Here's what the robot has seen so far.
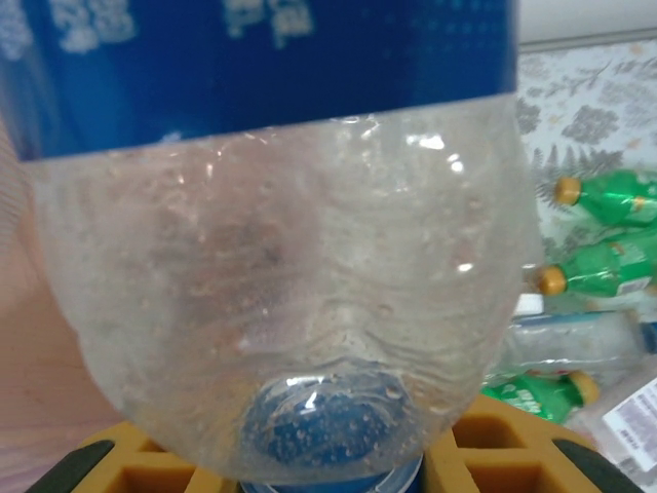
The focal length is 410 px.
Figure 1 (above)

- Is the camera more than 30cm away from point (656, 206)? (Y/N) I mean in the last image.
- Y
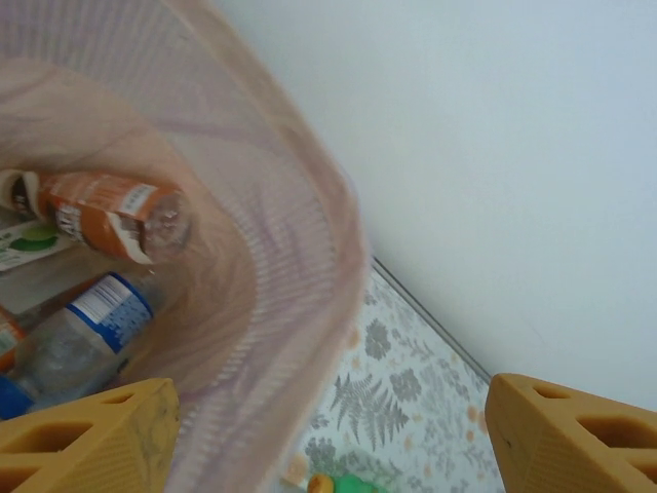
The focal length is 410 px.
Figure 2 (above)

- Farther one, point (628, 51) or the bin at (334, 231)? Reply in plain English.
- Probably point (628, 51).
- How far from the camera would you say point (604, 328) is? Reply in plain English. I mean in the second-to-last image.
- 39.2cm or so.
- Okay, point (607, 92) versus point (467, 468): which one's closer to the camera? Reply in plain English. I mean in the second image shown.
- Point (607, 92).
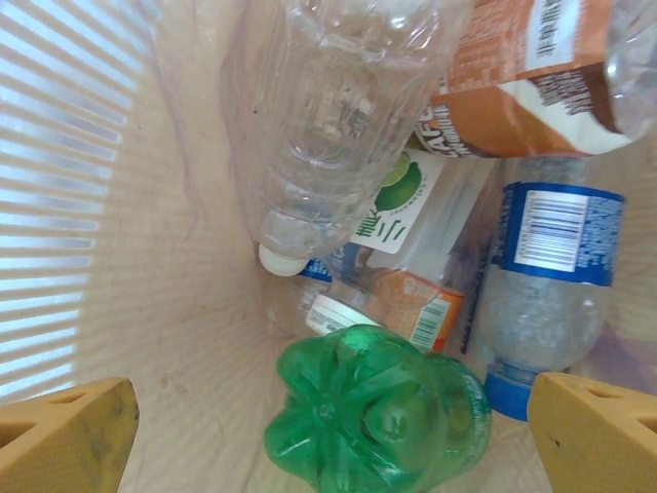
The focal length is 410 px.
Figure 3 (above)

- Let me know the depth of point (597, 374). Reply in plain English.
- Point (597, 374) sits about 22.0cm away.
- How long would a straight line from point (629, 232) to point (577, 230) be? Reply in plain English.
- Looks like 7.3cm.
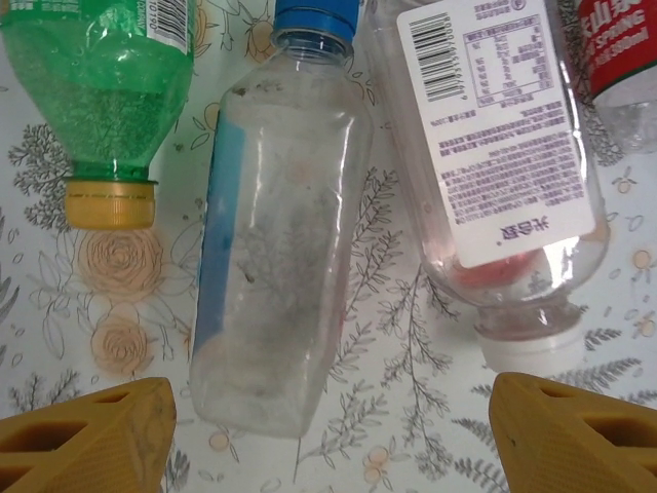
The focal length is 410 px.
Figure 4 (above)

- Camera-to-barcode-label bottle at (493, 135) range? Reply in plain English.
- I'd say 14.3cm.
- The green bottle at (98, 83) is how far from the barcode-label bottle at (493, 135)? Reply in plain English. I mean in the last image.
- I'd say 13.3cm.
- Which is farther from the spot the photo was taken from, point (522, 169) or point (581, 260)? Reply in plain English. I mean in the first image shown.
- Probably point (522, 169).
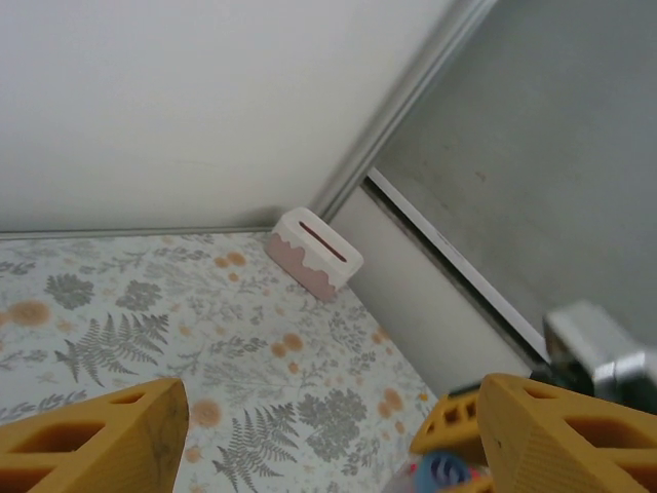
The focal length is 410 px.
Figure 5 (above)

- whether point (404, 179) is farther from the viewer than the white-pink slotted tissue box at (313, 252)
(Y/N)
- Y
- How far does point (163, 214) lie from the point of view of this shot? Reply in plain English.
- Close to 76.4cm.
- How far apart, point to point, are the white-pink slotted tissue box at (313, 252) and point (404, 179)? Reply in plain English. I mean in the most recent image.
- Estimated: 32.1cm.
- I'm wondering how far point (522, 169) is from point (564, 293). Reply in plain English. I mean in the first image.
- 16.1cm or so.
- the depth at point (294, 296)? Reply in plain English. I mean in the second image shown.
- Looks like 25.2cm.
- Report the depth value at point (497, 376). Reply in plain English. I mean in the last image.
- Around 8.6cm.
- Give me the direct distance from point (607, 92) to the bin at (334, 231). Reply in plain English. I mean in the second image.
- Around 35.4cm, point to point.
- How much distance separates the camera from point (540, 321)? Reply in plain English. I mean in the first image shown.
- The depth is 40.0cm.
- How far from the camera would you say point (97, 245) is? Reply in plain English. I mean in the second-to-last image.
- 18.4cm.
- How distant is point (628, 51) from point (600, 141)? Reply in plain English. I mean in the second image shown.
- Close to 9.5cm.
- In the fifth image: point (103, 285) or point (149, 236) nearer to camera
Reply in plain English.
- Point (103, 285), I think.
